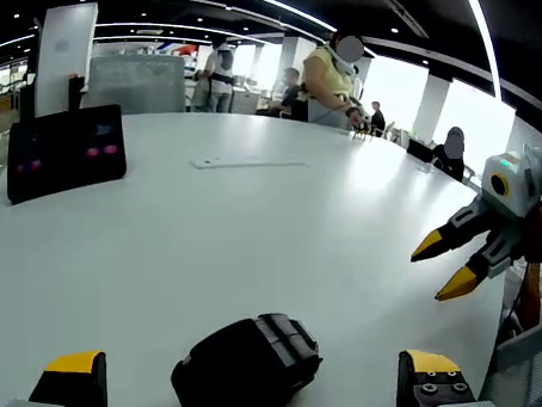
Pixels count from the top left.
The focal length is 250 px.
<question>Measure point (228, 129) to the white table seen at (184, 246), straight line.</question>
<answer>around 64.9 cm</answer>
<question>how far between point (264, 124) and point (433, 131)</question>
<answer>around 486.2 cm</answer>
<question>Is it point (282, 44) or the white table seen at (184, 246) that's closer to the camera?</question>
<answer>the white table seen at (184, 246)</answer>
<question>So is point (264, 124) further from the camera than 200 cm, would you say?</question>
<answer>no</answer>
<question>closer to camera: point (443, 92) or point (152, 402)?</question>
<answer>point (152, 402)</answer>
